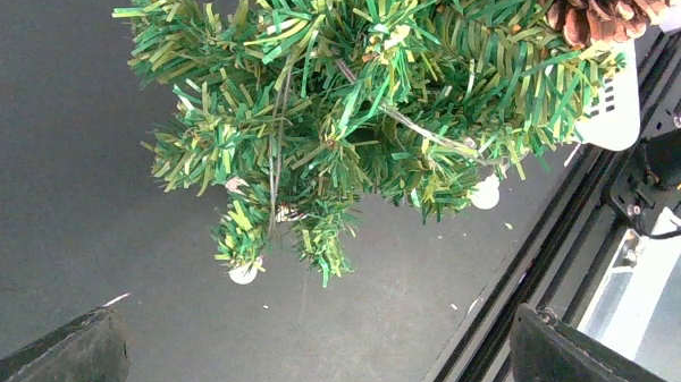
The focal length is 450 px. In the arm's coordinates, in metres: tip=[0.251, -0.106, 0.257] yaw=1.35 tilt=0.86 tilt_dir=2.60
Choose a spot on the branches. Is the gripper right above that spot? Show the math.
Branches: pixel (386, 75)
Spot straight below the gripper: (205, 340)
Offset right in the picture ≈ 0.021 m
Offset up in the picture ≈ 0.072 m
Picture right, in the arm's axes = (cos(yaw), sin(yaw)) = (cos(1.35), sin(1.35)) = (0.219, 0.976)
Picture up, in the arm's axes = (-sin(yaw), cos(yaw)) = (-0.976, 0.219)
Move = offset right × picture right + offset up × picture up = 0.021 × (0.219, 0.976) + 0.072 × (-0.976, 0.219) = (-0.066, 0.036) m
Target = tip + move = (0.251, -0.106) + (-0.066, 0.036) = (0.185, -0.070) m
Distance to move = √((-0.066)² + 0.036²) = 0.075 m
Lined up (within 0.02 m)? 0.075 ≥ 0.02, so no
